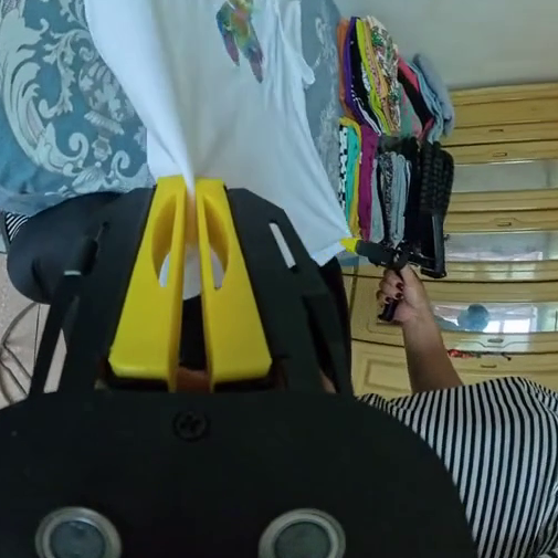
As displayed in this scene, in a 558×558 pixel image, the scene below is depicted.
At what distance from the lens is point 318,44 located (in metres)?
1.028

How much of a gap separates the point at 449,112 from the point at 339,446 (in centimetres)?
221.7

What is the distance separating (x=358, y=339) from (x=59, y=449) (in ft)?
8.685

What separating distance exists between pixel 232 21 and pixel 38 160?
530mm

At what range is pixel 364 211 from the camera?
51.34 inches

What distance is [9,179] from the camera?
23.3cm

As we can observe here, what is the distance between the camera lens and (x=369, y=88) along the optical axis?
3.949 ft

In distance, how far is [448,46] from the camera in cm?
160.4

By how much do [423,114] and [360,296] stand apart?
1.416 meters

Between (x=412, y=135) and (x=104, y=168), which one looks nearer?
(x=104, y=168)

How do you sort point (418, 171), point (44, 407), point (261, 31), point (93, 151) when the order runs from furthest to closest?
point (418, 171), point (261, 31), point (93, 151), point (44, 407)

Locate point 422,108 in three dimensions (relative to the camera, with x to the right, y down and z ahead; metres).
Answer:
(0.999, -1.002, 1.759)

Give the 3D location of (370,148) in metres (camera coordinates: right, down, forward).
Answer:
(0.415, -0.523, 1.251)

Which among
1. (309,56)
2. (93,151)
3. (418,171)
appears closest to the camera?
(93,151)

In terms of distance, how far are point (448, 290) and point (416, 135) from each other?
1.128 m

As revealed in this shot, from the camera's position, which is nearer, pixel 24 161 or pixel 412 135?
pixel 24 161

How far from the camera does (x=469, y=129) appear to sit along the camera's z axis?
2.005 metres

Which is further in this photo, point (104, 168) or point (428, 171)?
point (428, 171)

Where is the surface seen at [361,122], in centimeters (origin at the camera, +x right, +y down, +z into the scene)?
(44.2, -72.8, 139.9)

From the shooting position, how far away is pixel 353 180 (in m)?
1.258

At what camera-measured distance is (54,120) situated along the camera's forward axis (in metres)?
0.246

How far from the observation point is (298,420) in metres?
0.061

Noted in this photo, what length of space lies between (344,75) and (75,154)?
1.352 metres
